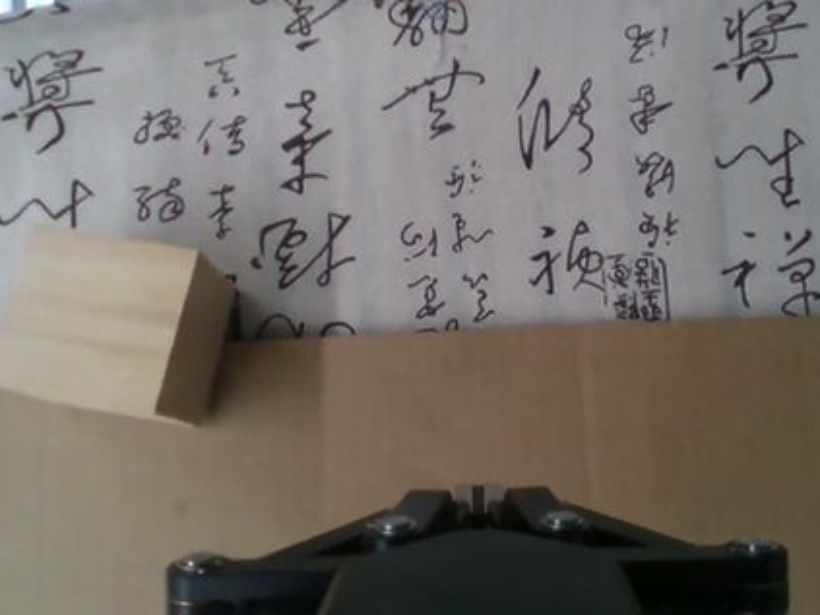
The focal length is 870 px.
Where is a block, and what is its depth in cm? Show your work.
Location: (115, 317)
Edge pixels: (8, 302), (222, 345)
Apparent span = √((222 - 8)² + (345 - 302)²) = 218 px
Real span ≈ 7.8 cm
Depth = focal length × real span / apparent span = 870 × 7.8 / 218 = 31.1 cm
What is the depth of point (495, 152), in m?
0.38
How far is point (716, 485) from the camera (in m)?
0.37
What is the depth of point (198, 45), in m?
0.37
